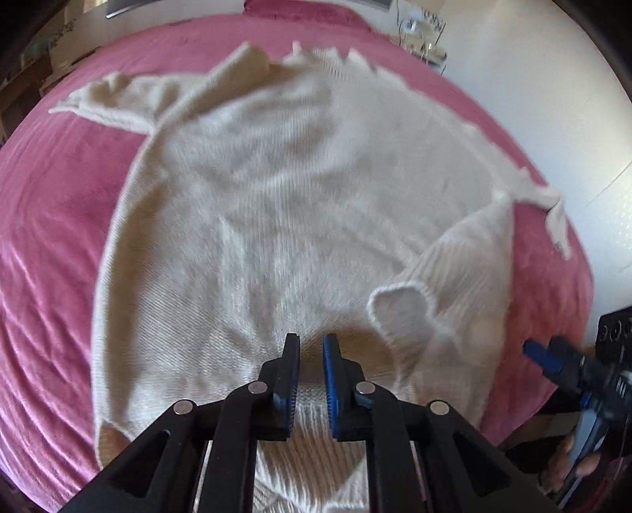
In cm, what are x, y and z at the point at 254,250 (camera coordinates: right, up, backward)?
(-3.3, 1.4, -13.9)

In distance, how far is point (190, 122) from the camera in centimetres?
16.5

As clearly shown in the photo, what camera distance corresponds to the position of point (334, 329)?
0.13 m

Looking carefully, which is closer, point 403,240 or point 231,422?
point 231,422

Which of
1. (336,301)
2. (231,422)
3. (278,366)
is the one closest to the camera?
(231,422)

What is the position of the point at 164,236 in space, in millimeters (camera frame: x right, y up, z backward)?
(-92, 24, -132)

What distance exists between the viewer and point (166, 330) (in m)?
0.12

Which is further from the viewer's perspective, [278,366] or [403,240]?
[403,240]

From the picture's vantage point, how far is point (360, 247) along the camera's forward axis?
5.94 inches

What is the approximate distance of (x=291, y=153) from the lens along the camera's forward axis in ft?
0.53

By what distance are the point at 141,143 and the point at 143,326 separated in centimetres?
16.6

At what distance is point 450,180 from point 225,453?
24.8 cm

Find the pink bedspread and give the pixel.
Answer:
[47,237]

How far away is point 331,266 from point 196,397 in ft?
0.35

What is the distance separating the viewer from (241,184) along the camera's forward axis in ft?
0.49

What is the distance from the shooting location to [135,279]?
123mm

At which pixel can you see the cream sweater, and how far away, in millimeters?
(277, 197), 150 millimeters

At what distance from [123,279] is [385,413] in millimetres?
157

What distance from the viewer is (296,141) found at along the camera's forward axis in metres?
0.17
